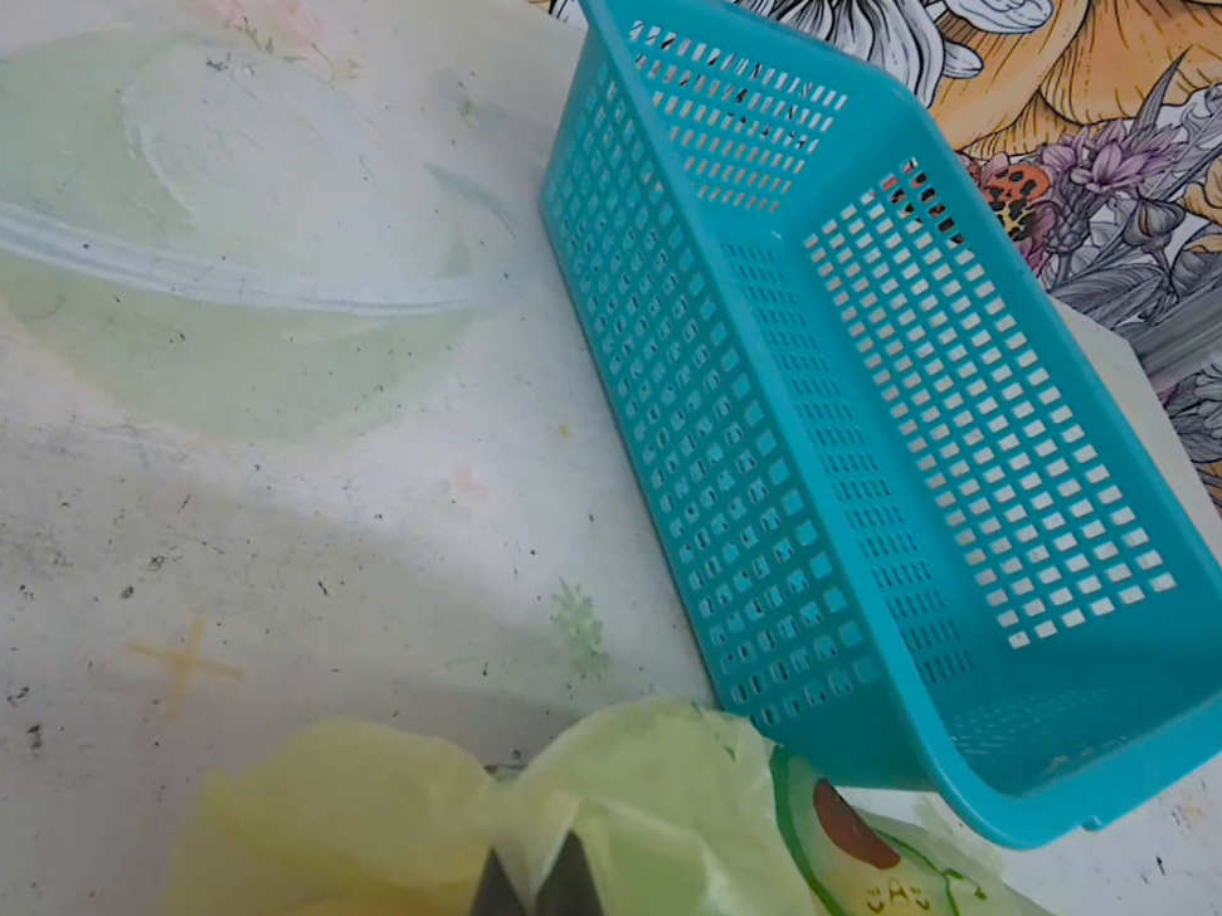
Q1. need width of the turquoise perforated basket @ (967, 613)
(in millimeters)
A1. roughly 316mm

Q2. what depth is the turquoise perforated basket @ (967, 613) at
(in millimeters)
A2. roughly 453mm

